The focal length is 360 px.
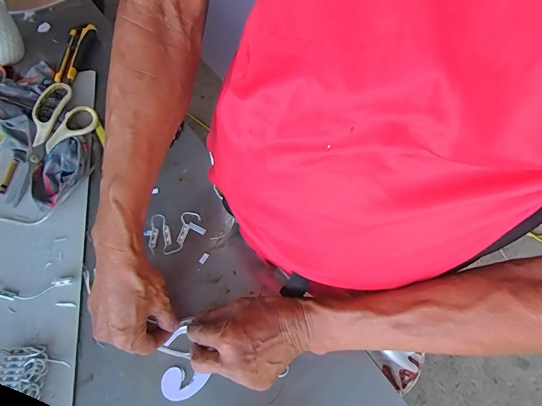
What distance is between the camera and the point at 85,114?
1.790 ft

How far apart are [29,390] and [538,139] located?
500 mm

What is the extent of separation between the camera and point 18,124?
0.50 meters

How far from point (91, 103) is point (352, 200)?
0.50 m

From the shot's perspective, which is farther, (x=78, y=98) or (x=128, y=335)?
(x=78, y=98)

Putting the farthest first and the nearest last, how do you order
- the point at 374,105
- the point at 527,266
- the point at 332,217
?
the point at 527,266 > the point at 332,217 > the point at 374,105

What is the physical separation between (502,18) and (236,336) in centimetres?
30.7

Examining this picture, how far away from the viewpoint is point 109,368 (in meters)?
0.41

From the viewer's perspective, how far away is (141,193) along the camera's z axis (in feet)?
1.14

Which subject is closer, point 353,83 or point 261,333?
point 353,83

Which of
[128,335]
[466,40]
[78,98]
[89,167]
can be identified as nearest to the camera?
[466,40]

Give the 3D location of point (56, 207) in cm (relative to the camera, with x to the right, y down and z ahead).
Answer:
(-29.2, 0.7, 47.8)

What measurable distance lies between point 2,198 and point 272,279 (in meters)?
0.40

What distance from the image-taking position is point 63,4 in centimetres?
67.8

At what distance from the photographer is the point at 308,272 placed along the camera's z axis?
1.071 ft

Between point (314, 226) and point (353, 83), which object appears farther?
point (314, 226)

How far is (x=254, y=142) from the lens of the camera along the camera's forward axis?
0.28 metres

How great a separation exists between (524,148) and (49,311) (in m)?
0.49

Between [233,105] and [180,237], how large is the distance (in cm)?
23.5

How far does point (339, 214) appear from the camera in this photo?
0.863 feet

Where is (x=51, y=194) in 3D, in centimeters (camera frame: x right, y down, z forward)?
(-30.1, -1.2, 48.3)

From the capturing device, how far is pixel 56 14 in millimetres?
673

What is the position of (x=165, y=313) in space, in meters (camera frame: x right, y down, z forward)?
(-0.112, 0.117, 0.377)
